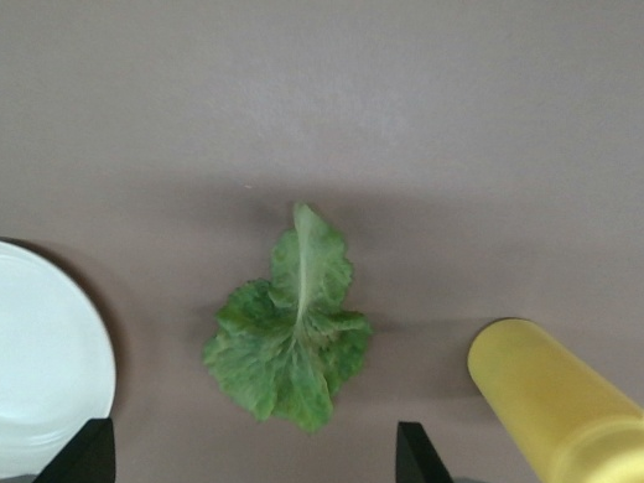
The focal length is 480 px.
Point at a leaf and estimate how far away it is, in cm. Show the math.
Location: (291, 332)
Edge pixels: (242, 407), (349, 261)
Span in the image = sqrt((349 - 242)^2 + (407 - 261)^2) = 181 px
True span ≈ 14.3 cm
Distance = focal length * true span / span in the image = 480 * 14.3 / 181 = 37.9 cm
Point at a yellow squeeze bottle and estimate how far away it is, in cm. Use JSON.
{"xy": [561, 420], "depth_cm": 24.2}
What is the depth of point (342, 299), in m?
0.352
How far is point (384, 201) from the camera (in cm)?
34.7
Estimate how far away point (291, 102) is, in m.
0.335
